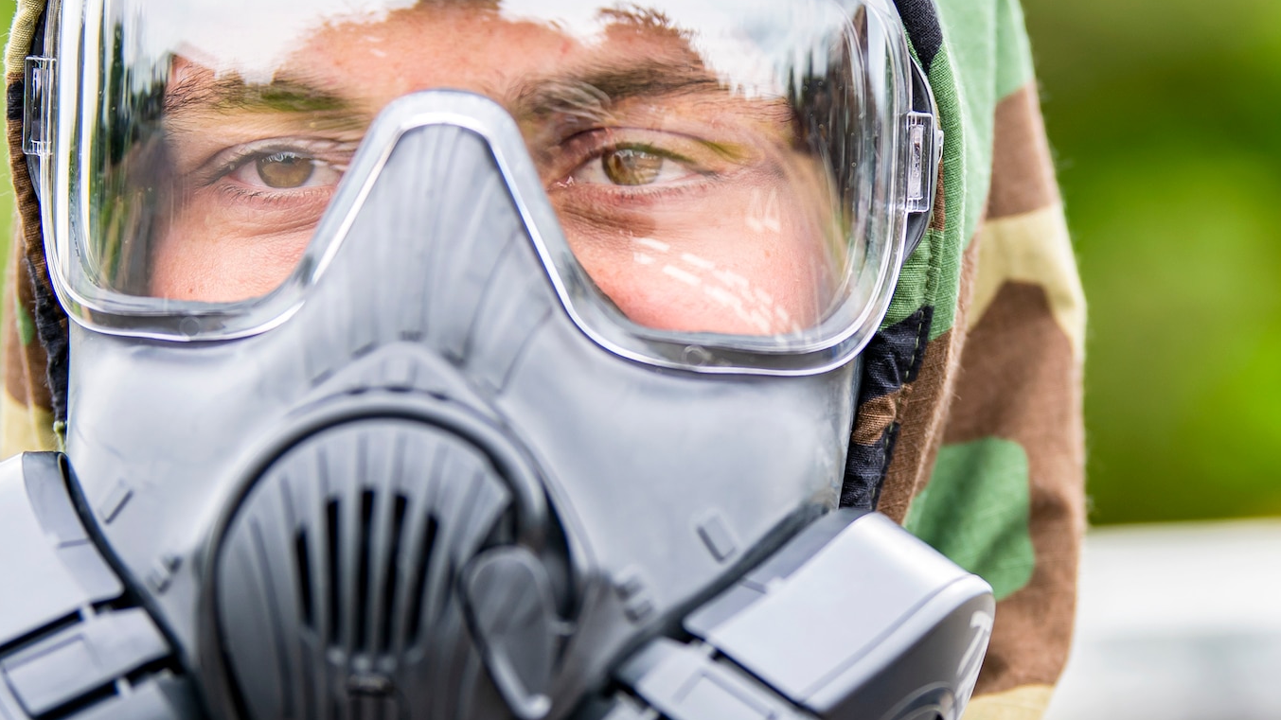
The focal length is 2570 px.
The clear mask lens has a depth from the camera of 49.8 cm.
